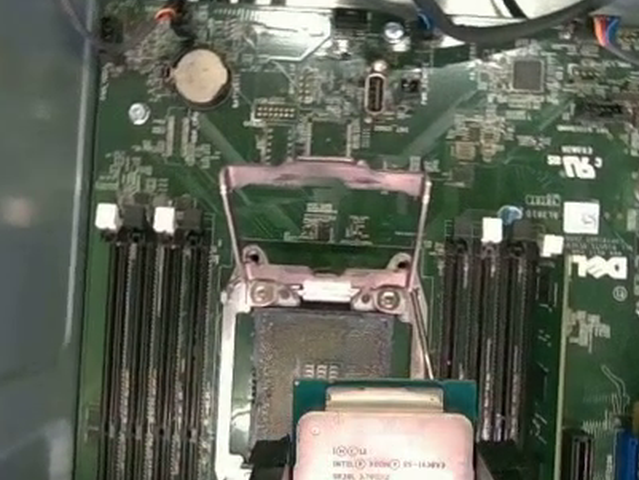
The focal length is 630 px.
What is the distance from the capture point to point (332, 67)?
238 millimetres

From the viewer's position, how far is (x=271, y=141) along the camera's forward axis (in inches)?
9.41

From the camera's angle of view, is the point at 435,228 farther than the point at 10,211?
Yes

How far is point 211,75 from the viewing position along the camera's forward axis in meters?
0.234

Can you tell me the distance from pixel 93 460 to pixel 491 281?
0.534ft

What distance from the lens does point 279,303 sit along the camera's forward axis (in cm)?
23.6

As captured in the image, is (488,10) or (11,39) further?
(488,10)

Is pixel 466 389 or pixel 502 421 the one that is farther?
pixel 502 421

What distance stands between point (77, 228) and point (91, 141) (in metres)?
0.034

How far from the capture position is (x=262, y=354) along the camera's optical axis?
235mm

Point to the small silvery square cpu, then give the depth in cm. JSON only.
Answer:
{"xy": [383, 479], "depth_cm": 14.6}

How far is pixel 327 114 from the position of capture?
0.781ft

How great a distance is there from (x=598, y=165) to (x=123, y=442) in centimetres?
20.7

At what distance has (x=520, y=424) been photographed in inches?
9.12

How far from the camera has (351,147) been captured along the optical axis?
0.779ft

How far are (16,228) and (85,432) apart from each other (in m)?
0.088

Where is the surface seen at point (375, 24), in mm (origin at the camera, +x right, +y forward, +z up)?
(21, 237, 82)

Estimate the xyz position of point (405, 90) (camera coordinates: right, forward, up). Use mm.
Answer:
(32, 230, 55)
